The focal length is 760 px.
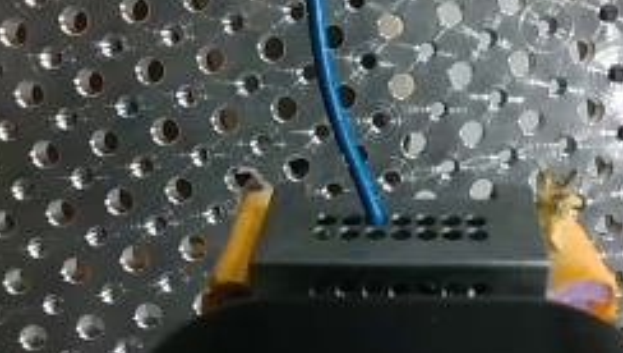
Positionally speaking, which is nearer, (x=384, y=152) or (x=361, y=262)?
(x=361, y=262)

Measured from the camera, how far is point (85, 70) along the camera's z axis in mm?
259

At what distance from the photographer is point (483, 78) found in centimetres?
24.7

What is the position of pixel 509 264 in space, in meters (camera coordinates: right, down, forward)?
(0.026, 0.012, 0.100)

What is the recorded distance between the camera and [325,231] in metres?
0.11

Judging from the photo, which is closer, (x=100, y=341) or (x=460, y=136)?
(x=460, y=136)

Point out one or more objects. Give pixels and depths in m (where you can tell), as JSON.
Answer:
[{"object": "black connector", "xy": [391, 239], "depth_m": 0.107}, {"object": "blue cable", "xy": [325, 49]}]

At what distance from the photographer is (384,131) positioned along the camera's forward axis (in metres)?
0.25

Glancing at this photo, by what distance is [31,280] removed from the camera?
0.891 feet

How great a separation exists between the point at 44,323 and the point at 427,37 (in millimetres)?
162

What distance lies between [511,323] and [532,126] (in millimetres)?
177

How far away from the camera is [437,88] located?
24.9 cm

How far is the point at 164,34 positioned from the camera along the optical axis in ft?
0.84

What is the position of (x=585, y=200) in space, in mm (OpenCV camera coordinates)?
(92, 8, 250)

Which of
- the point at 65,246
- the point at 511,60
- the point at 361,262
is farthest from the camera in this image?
the point at 65,246

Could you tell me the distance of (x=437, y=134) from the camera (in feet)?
0.82

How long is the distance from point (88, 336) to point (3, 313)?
0.096 ft

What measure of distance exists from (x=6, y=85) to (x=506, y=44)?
0.536ft
